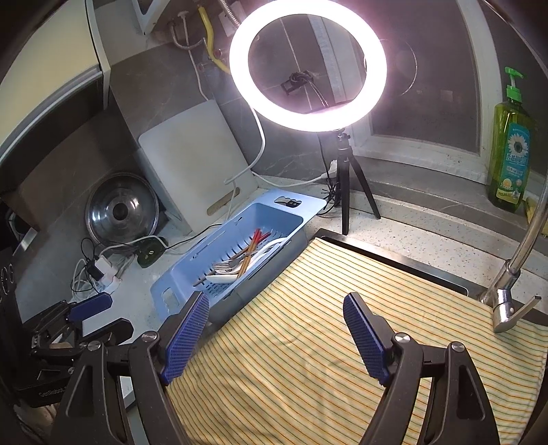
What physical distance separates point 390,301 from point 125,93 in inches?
30.76

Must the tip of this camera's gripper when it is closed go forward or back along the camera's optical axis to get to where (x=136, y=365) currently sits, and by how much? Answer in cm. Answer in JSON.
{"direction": "back", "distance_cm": 7.5}

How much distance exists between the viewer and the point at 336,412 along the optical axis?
182 mm

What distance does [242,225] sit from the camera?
0.504 metres

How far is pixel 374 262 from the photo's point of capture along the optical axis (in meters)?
0.328

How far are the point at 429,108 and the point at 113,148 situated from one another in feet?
3.200

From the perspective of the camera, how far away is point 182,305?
32.3 cm

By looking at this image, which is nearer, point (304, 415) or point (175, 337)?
point (175, 337)

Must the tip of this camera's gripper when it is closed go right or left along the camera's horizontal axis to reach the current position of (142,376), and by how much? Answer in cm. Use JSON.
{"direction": "left", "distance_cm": 4.7}

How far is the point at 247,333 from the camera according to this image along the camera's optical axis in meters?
0.304

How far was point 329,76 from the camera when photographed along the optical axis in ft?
1.309

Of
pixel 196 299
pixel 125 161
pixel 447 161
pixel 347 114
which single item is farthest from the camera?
pixel 125 161

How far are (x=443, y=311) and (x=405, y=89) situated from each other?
46.2cm

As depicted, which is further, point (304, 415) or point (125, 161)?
point (125, 161)

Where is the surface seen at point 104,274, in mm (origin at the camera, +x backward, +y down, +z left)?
(-546, 125, 590)

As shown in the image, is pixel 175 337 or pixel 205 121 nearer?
pixel 175 337

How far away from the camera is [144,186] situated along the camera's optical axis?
0.673 metres

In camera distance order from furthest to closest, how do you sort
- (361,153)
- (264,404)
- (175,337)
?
(361,153)
(264,404)
(175,337)

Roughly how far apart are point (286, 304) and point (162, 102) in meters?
0.625

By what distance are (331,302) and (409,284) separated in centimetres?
12.8

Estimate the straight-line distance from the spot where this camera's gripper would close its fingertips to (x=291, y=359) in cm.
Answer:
18.4

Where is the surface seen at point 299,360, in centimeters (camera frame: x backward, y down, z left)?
(-25.2, 16.7, -3.3)

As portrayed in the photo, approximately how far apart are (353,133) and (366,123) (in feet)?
0.160

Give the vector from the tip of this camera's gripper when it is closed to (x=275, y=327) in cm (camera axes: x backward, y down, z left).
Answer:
(-17.2, 10.0, 0.1)

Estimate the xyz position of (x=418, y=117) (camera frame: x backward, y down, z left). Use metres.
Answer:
(-0.350, -0.282, -0.334)

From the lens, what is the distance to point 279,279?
14.47 inches

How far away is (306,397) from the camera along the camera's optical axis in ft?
0.688
